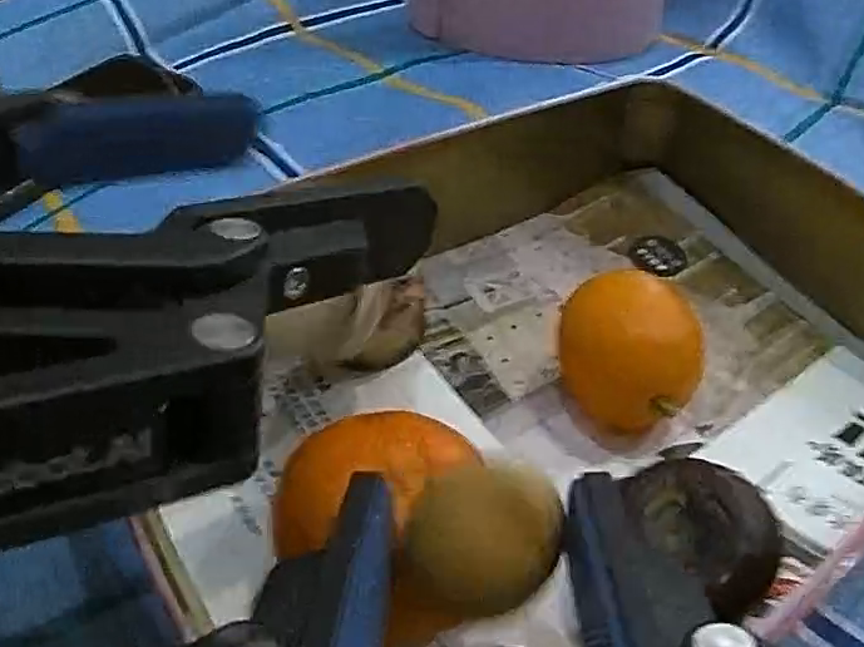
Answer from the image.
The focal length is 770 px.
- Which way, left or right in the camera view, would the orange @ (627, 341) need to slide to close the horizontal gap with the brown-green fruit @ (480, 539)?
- left
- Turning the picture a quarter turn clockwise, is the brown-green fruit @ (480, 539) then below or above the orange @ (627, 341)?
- above
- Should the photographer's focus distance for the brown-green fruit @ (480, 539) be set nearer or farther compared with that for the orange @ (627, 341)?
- nearer
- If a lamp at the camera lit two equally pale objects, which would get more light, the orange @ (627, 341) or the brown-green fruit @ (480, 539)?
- the brown-green fruit
